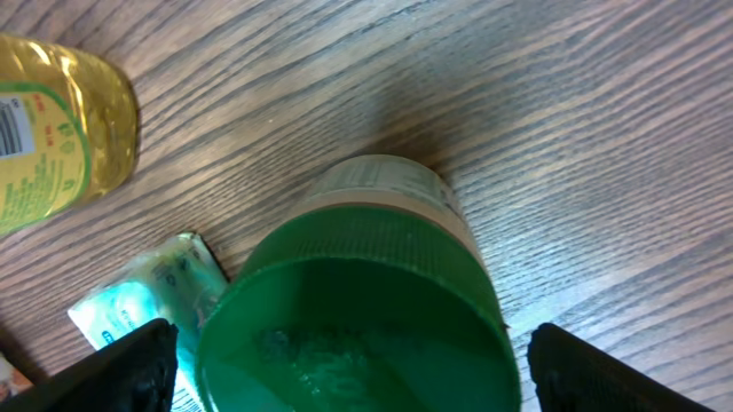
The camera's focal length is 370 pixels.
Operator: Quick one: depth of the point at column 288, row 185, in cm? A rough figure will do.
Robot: 15 centimetres
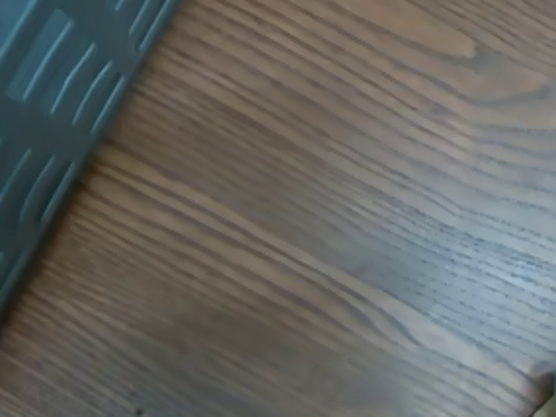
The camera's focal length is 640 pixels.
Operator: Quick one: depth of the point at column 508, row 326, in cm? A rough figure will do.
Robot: 28 centimetres
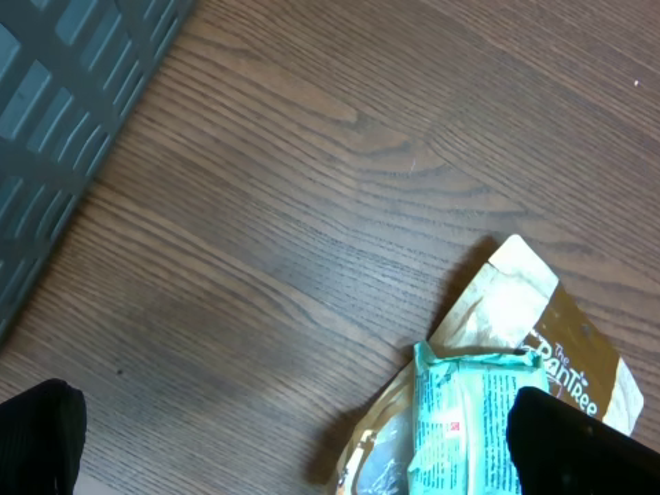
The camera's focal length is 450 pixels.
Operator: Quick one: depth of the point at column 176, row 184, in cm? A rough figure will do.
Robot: 27 centimetres
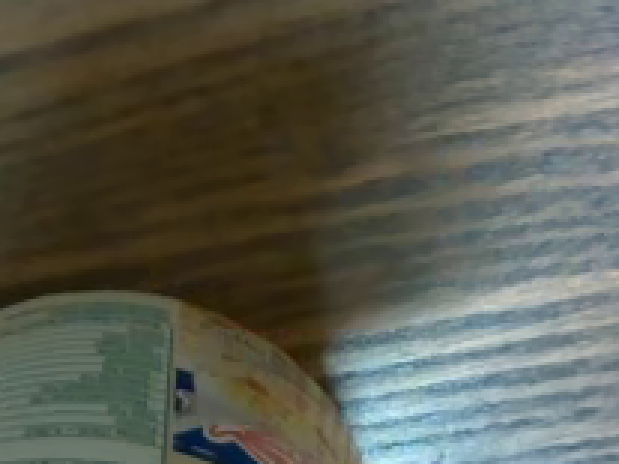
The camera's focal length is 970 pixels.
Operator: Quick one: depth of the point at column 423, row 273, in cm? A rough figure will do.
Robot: 13 centimetres
